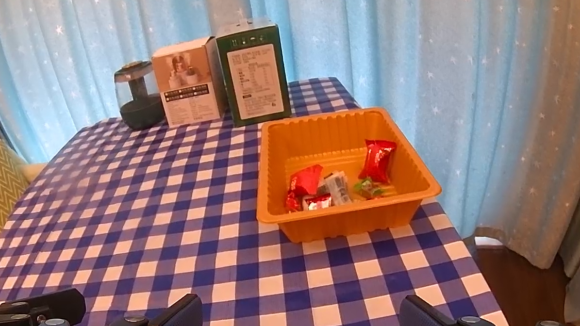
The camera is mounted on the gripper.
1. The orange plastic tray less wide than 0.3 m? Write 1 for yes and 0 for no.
1
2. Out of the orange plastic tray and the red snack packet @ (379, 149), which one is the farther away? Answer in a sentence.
My answer is the orange plastic tray.
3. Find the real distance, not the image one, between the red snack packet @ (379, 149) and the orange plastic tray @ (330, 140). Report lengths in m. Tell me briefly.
Close to 0.120 m.
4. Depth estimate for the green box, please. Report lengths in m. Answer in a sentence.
Its depth is about 0.656 m.
